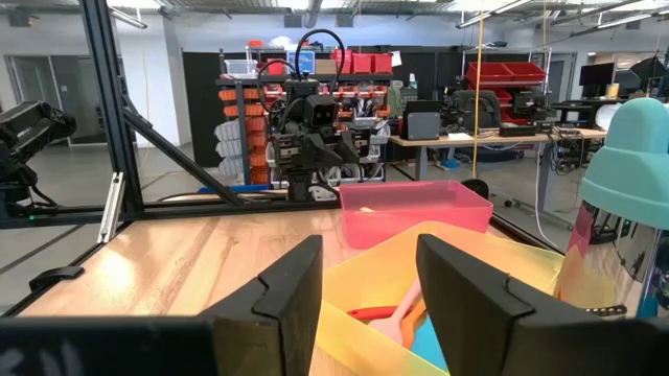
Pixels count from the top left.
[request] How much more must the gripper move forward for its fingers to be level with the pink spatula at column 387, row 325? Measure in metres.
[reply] 0.191 m.
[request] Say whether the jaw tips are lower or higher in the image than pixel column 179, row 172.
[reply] Lower.
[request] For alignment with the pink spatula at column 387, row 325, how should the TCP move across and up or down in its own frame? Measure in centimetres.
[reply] Right: 4.4 cm / down: 20.6 cm.
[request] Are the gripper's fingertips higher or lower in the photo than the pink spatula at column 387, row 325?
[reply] Higher.
